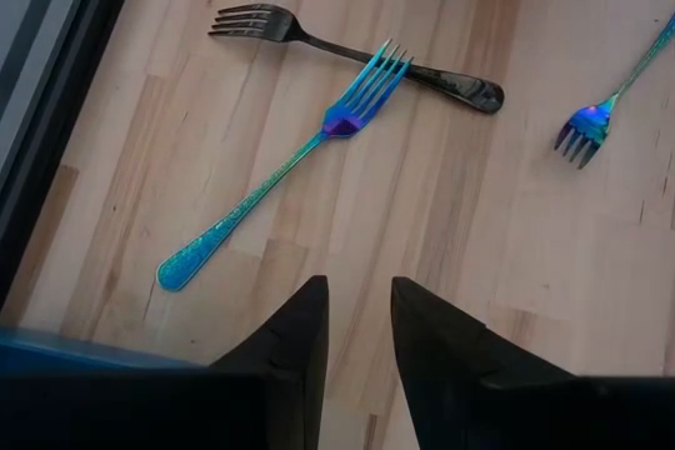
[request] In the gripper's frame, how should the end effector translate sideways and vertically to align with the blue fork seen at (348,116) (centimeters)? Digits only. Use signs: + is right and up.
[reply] [-0.1, 3.5]
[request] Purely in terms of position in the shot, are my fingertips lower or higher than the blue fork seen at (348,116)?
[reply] lower
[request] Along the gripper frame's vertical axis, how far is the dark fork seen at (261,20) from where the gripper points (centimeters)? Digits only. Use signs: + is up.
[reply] 9.4
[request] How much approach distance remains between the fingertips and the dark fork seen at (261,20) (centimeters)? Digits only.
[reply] 20.3
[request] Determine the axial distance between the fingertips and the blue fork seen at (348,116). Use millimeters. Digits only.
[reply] 170
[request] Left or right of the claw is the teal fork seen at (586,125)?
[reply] right
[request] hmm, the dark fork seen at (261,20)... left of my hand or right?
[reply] left
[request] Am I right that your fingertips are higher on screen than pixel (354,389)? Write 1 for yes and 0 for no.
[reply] 1
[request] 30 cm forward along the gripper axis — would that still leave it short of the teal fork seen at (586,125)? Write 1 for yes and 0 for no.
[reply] 0
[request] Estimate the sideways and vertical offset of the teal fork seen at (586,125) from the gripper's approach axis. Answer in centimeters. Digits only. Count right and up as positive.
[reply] [14.3, 3.1]
